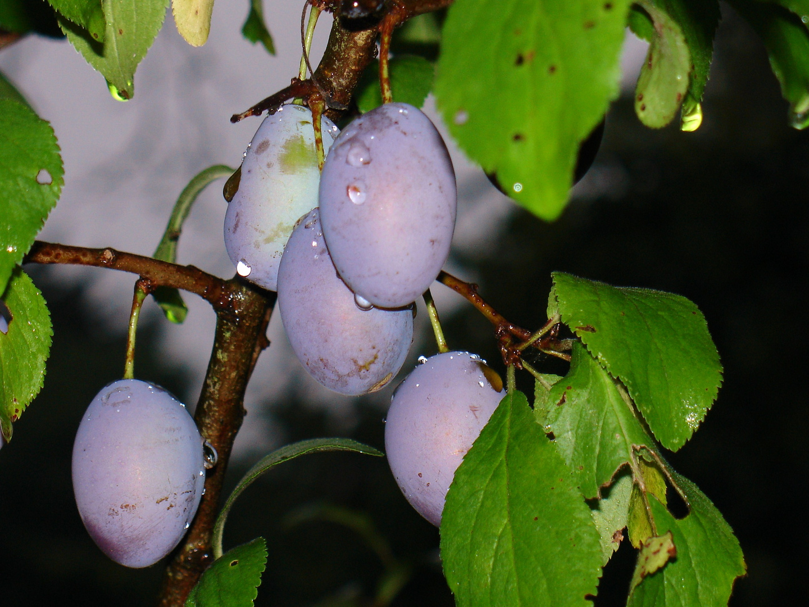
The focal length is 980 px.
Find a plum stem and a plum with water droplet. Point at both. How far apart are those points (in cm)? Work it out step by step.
Plum stem: pixel (132, 327), depth ≈ 22.2 cm
Plum with water droplet: pixel (388, 205), depth ≈ 17.5 cm
Gap across the image ≈ 6.3 cm
Depth gap = 22.2 − 17.5 = 4.7 cm
Total distance = √(gap across the image² + depth gap²) = √(6.3² + 4.7²) = 7.9 cm
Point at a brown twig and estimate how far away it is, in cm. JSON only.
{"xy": [139, 268], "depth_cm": 21.3}
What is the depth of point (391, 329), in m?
0.199
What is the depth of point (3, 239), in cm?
18.2
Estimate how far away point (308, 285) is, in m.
0.192
